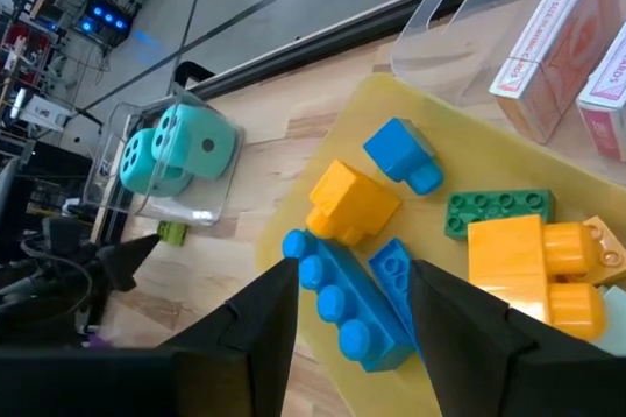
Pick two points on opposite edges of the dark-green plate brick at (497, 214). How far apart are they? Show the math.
Real span ≈ 6.8 cm
Opposite edges: (444, 216), (554, 212)
Apparent span = √((554 − 444)² + (216 − 212)²) = 110 px
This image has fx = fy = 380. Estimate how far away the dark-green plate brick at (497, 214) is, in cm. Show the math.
Distance from the camera = focal length × real span / apparent span = 380 × 6.8 / 110 = 23.5 cm
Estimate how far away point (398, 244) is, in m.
0.293
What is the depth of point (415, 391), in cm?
27.0
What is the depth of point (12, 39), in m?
4.352
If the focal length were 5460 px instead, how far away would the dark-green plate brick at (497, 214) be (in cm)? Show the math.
Distance from the camera = focal length × real span / apparent span = 5460 × 6.8 / 110 = 337.5 cm
